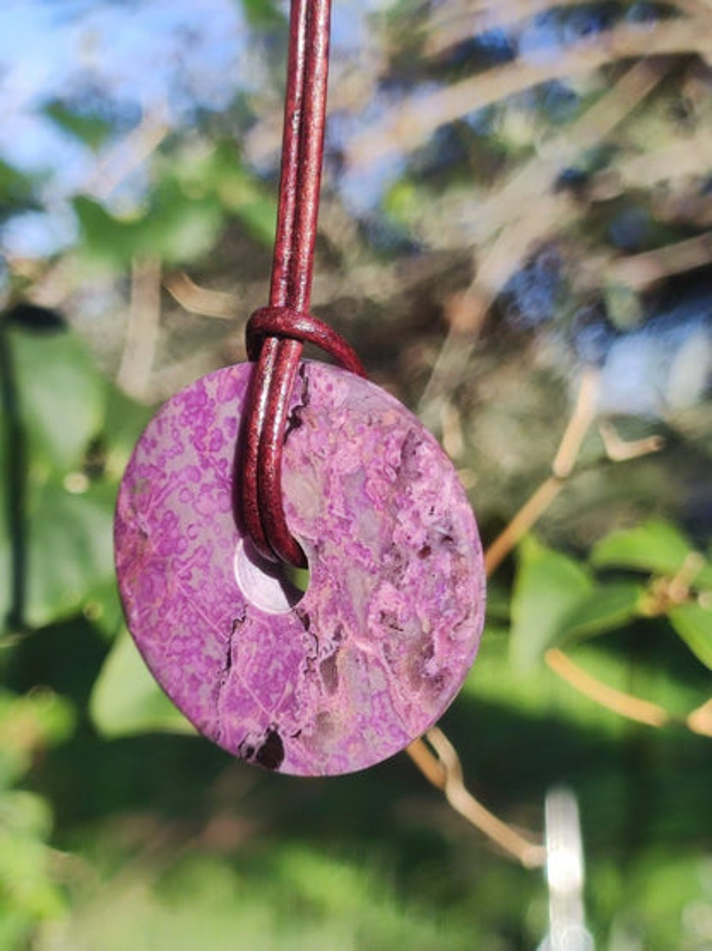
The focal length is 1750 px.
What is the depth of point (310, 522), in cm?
16.3
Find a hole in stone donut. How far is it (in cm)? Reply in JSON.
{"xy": [267, 580], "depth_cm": 16.8}
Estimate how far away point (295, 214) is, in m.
0.160
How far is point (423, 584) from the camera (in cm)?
16.1
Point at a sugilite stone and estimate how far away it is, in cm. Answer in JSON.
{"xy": [355, 589], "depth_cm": 16.2}
